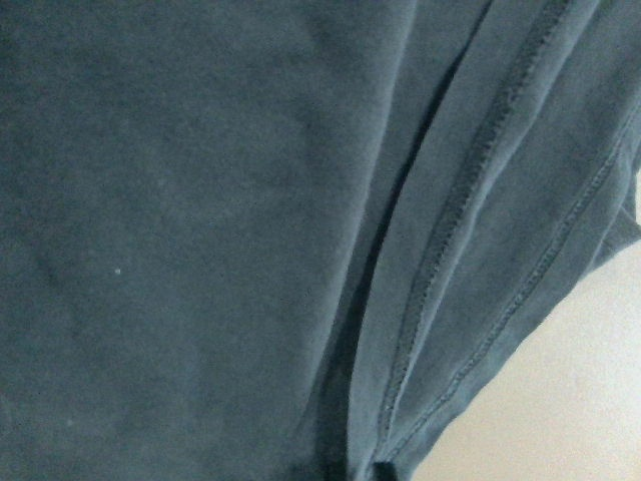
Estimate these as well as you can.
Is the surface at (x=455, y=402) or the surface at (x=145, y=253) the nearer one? The surface at (x=145, y=253).
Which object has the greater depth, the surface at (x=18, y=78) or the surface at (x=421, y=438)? The surface at (x=421, y=438).
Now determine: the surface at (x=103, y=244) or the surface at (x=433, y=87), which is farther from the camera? The surface at (x=433, y=87).
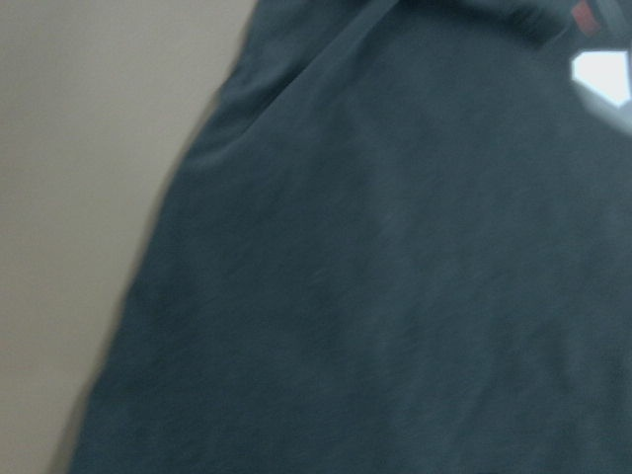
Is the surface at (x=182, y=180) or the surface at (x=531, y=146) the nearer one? The surface at (x=182, y=180).
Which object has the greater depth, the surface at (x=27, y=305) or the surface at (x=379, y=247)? The surface at (x=379, y=247).
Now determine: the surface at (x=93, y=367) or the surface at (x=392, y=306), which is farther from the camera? The surface at (x=392, y=306).
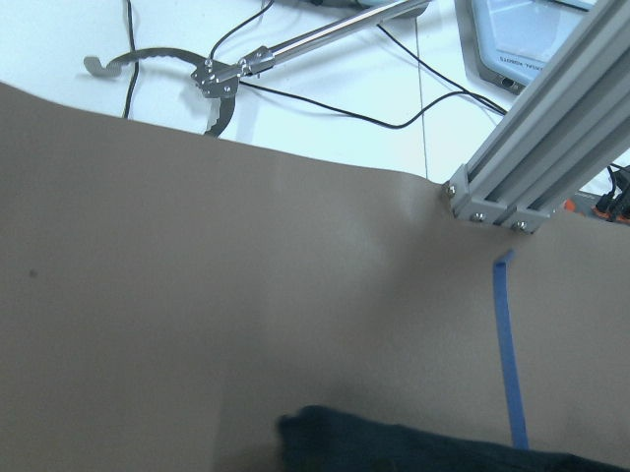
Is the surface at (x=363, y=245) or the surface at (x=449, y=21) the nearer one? The surface at (x=363, y=245).
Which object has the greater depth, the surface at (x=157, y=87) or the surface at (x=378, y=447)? The surface at (x=157, y=87).
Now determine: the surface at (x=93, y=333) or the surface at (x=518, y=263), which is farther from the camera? The surface at (x=518, y=263).
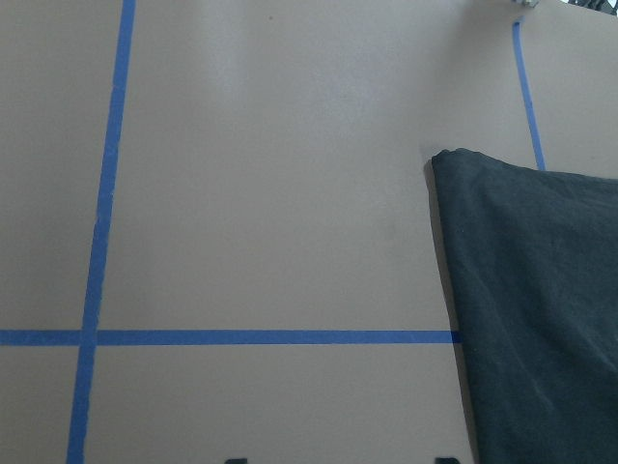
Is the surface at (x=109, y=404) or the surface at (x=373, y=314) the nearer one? The surface at (x=109, y=404).
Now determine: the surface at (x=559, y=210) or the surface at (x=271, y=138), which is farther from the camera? The surface at (x=559, y=210).
